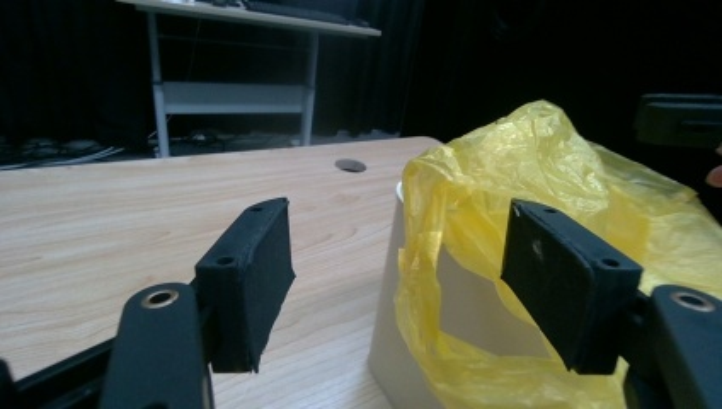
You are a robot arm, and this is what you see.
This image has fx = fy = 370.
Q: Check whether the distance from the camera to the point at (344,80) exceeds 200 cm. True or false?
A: true
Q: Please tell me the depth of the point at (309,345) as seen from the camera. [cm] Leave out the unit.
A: 28.1
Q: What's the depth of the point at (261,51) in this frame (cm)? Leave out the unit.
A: 196.1
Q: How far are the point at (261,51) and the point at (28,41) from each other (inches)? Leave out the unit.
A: 38.2
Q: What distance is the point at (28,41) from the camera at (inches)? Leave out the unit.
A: 60.8
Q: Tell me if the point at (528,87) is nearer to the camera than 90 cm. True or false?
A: false
